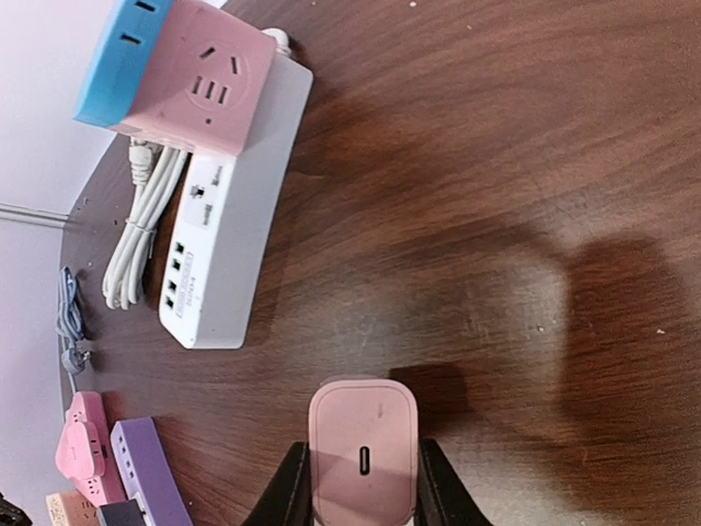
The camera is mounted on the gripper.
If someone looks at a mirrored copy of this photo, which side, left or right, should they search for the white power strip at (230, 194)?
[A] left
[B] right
[B]
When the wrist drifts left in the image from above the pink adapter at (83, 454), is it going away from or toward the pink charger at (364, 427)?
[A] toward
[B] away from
[B]
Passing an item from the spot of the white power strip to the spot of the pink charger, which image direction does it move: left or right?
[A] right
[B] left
[A]
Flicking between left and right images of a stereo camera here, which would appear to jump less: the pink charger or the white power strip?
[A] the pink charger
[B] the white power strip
[B]
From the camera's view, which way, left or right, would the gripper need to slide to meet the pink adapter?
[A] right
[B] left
[B]
